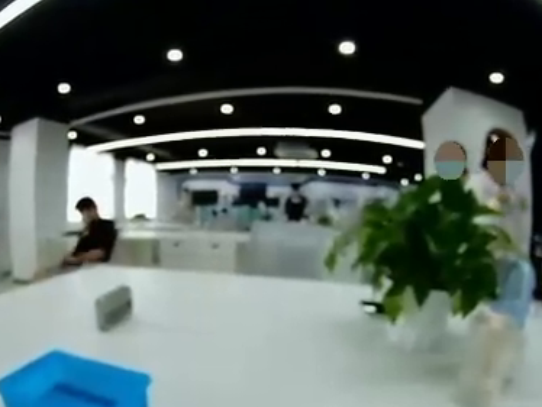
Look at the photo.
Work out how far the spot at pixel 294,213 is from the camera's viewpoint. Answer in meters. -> 4.90
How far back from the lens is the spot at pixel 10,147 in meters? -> 3.09
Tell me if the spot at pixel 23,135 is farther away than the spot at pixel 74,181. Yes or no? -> No.
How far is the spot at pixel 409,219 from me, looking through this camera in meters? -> 0.49
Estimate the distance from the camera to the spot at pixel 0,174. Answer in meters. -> 3.23
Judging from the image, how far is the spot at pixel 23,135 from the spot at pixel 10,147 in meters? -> 0.30
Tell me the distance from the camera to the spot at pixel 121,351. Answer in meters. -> 0.44
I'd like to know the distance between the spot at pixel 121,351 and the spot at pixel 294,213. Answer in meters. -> 4.51
